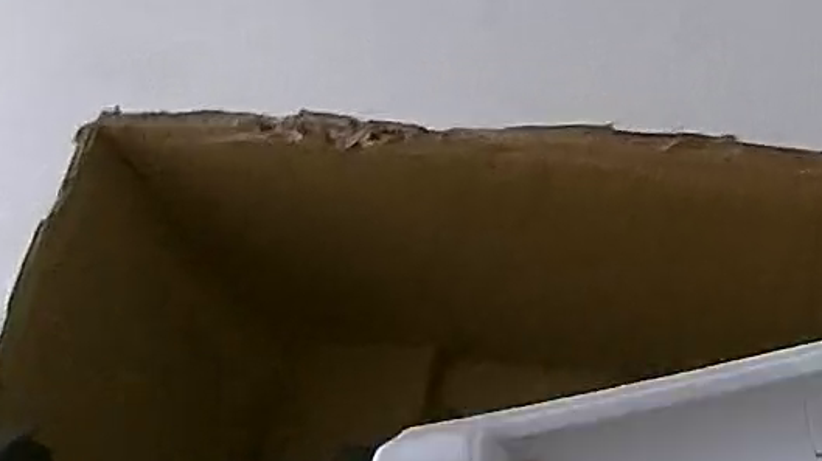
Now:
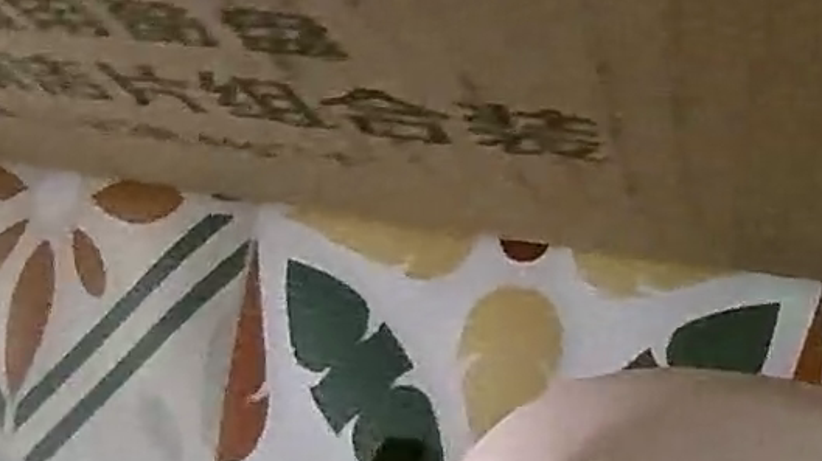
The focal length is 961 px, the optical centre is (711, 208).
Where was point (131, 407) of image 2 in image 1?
out of view
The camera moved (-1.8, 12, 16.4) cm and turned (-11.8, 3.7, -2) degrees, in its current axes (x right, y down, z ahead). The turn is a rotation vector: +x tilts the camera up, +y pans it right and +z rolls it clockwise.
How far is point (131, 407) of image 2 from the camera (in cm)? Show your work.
Same point in image 1: out of view, so can't triangulate
Depth by eye: about 13.4 cm
